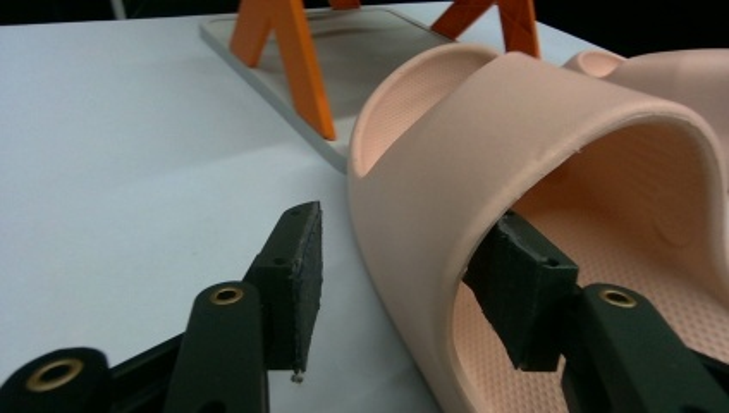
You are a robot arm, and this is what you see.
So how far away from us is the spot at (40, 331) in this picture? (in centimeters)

Close to 13.1 cm.

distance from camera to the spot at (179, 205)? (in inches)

The depth is 7.3 in.

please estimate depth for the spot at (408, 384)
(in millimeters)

Roughly 137 mm.

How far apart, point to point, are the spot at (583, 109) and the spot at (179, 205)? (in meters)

About 0.175 m.

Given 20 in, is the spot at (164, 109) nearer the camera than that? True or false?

True.

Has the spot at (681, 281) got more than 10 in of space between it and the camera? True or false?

False.

